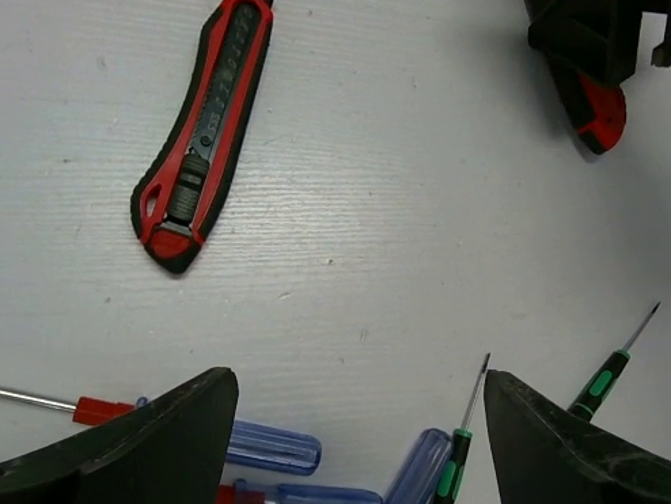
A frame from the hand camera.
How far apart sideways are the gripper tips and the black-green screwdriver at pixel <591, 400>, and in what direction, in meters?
right: 0.142 meters
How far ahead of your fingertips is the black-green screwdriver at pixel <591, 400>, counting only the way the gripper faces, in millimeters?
about 97 millimeters
